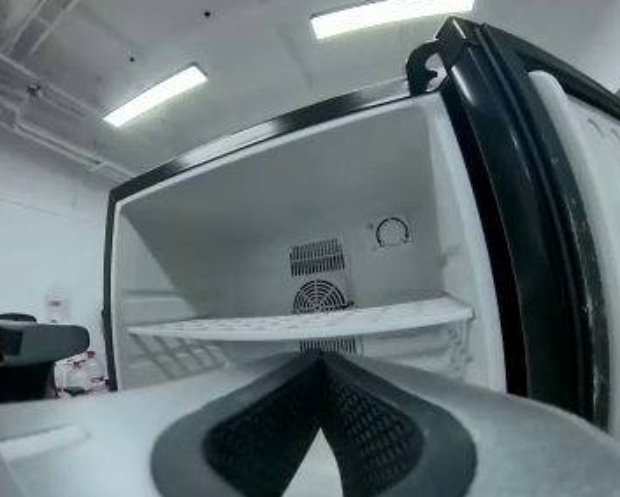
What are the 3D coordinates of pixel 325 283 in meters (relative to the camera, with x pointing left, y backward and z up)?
(-0.022, -0.378, -0.051)

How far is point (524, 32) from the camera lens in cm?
155.0

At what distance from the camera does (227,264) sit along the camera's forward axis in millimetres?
442

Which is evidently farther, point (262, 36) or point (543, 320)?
point (262, 36)

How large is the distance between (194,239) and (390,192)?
28.6cm

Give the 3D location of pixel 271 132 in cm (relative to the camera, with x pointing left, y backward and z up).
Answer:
(3.2, -20.2, 9.4)

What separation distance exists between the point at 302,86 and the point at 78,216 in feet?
9.98

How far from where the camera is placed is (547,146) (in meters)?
0.09

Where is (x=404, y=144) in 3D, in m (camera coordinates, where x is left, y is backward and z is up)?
(-0.077, -0.198, 0.084)

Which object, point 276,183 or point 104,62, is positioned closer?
point 276,183

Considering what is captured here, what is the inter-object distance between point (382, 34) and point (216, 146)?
8.288ft

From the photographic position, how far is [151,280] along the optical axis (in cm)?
31.7

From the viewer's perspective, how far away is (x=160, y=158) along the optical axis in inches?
128.87

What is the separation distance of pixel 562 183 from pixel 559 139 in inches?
1.05

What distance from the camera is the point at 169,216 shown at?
0.31 m

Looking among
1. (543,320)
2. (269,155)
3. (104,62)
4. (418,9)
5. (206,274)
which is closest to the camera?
(543,320)

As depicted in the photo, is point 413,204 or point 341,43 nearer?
point 413,204

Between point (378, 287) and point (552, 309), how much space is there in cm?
25.7

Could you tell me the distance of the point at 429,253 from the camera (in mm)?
326

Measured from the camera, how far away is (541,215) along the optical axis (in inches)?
3.78

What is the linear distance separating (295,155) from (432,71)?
0.13m

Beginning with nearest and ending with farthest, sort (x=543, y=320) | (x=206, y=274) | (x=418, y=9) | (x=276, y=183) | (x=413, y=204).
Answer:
(x=543, y=320) < (x=276, y=183) < (x=413, y=204) < (x=206, y=274) < (x=418, y=9)

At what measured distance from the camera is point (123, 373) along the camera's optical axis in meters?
0.26
